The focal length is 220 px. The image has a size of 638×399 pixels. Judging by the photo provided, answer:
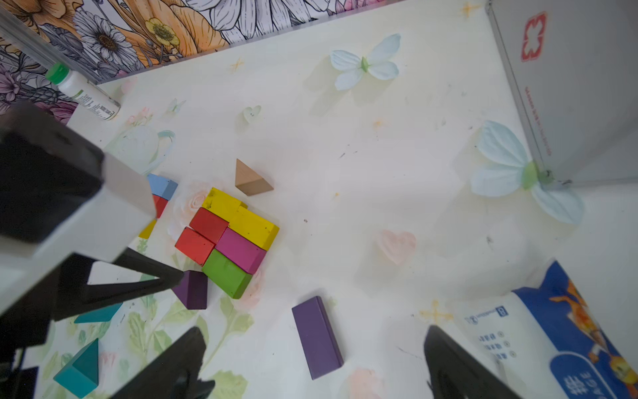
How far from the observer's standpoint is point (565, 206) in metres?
0.197

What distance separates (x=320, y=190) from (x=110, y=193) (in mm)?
216

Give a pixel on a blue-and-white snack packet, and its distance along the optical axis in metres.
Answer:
(552, 345), 0.141 metres

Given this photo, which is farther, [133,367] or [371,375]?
[133,367]

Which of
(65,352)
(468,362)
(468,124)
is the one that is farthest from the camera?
(65,352)

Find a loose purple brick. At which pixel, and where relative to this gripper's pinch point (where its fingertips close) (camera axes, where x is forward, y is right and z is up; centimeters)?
[315, 336], offset (11.5, 0.2, -6.2)

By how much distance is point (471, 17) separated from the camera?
296mm

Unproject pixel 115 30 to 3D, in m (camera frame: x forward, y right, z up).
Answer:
(0.489, -0.432, 0.364)

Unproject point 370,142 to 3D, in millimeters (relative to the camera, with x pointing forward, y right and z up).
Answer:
(280, 71, 77)

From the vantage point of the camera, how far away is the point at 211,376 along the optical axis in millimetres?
242

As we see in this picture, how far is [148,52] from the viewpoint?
1.734ft

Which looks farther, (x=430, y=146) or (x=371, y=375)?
(x=430, y=146)

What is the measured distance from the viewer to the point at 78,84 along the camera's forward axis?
447 millimetres

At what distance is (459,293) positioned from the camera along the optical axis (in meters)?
0.199

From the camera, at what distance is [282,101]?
355mm

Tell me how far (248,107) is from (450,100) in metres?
0.297

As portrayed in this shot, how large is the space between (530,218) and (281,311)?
0.831ft

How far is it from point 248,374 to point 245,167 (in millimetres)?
219

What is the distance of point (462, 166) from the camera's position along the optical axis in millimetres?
235
